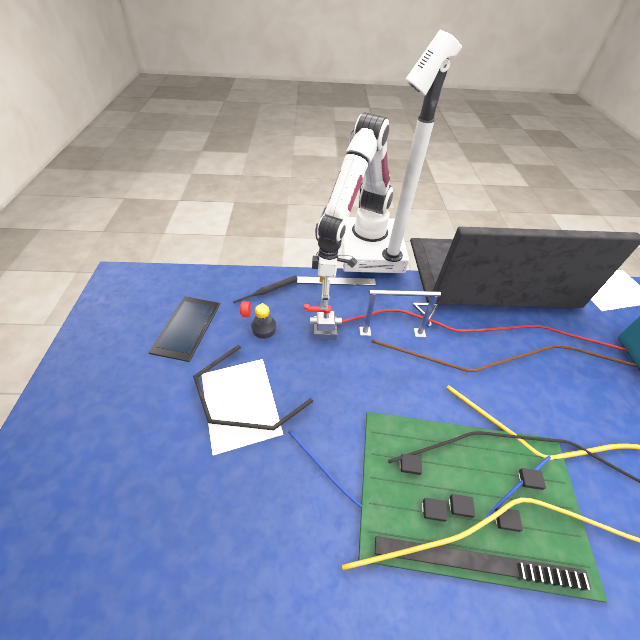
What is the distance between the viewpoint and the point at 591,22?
16.728 ft

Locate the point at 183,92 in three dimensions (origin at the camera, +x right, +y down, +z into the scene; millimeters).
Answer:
(-1929, -3215, 5082)

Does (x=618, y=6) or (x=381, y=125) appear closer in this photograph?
(x=381, y=125)

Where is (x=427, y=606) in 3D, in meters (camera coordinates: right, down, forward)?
(0.263, 0.700, 0.878)

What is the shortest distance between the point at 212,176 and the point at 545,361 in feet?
11.068

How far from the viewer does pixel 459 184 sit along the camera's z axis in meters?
3.732

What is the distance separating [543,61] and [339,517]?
7.130m

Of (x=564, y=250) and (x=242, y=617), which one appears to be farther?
(x=564, y=250)

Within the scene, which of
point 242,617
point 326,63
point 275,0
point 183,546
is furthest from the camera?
point 326,63

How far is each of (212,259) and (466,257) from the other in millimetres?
2036

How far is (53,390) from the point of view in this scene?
1.207 m

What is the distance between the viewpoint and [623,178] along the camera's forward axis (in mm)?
3978

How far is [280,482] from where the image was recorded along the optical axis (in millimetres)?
1049

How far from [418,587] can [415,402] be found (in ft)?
1.701

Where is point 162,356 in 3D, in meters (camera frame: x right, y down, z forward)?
(-0.573, 0.133, 1.308)

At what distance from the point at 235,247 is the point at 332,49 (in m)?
4.267

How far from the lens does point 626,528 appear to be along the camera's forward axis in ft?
3.314

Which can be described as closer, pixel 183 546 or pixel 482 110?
pixel 183 546

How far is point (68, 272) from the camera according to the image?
8.659 ft

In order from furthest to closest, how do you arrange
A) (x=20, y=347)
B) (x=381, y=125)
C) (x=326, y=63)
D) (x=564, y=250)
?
(x=326, y=63) → (x=20, y=347) → (x=564, y=250) → (x=381, y=125)

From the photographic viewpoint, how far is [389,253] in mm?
1528

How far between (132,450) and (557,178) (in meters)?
4.650

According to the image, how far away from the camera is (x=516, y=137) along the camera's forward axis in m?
4.574
